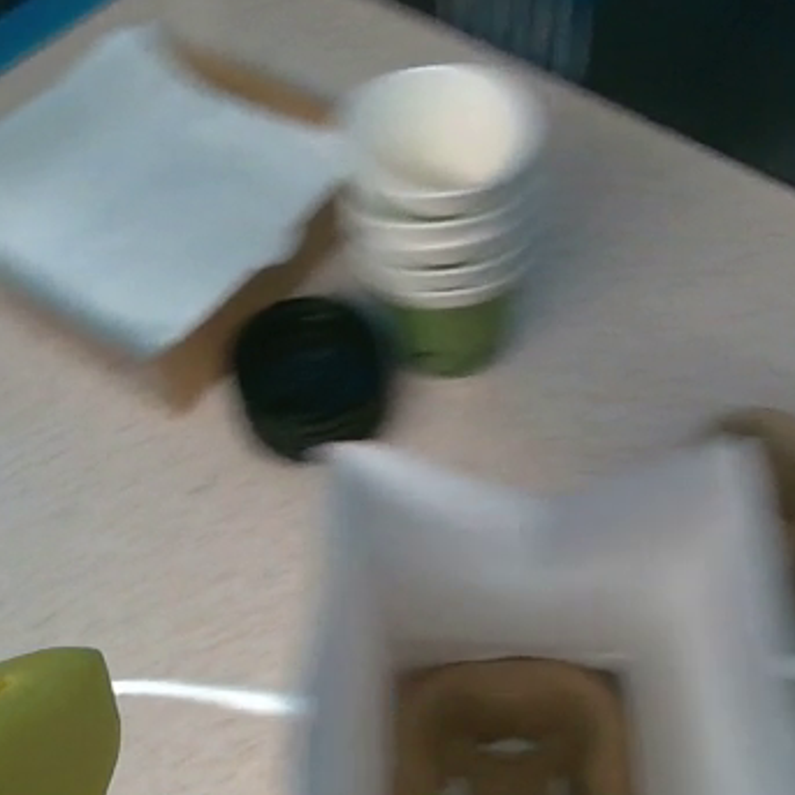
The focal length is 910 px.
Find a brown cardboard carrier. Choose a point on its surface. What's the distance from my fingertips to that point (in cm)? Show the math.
Where the fingertips would meet: at (499, 694), depth: about 9.3 cm
Brown cardboard carrier: at (501, 779), depth: about 42.0 cm
Forward = object depth - fingertip depth = 42.0 - 9.3 = 32.7 cm
Right of the fingertips: about 0.6 cm
Down from the fingertips: about 16.2 cm
Distance = sqrt(forward^2 + right^2 + down^2) = sqrt(32.7^2 + 0.6^2 + 16.2^2) = 36.5 cm
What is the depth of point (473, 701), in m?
0.415
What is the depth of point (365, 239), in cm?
44.4
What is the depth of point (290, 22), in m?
0.744
